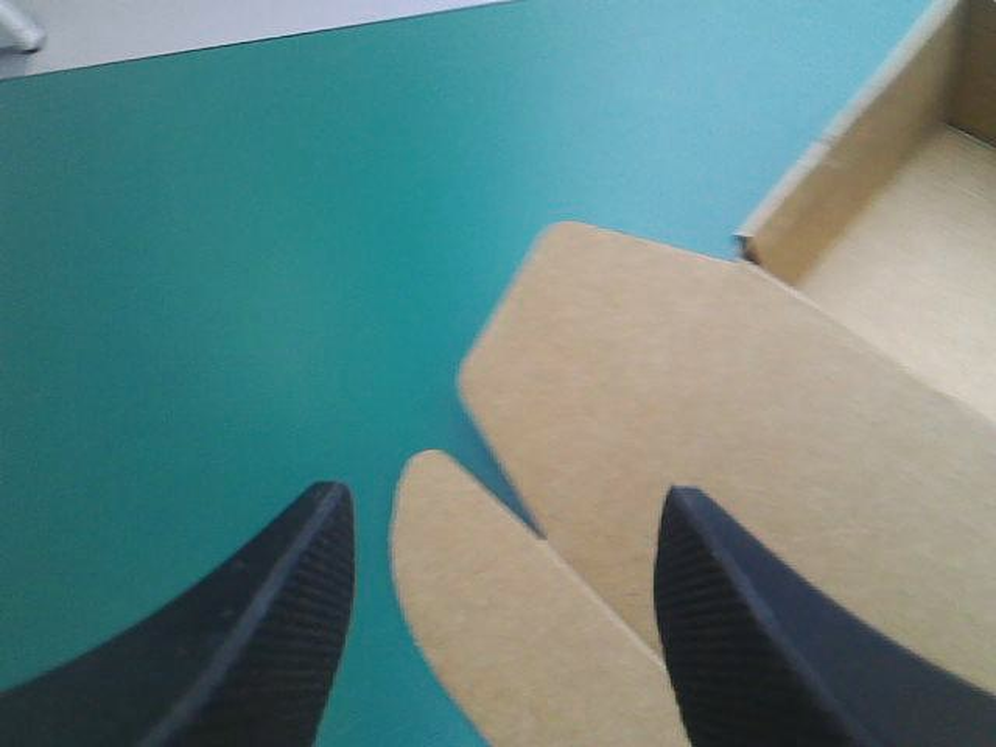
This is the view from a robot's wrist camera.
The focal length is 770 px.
### What advance is still needed to bring the fingertips level with the tray @ (904, 248)? Roughly is fine. Don't use digits.
three hundred fourteen millimetres

### Relative to the hand, does the tray @ (904, 248) fall on the left or right?
right

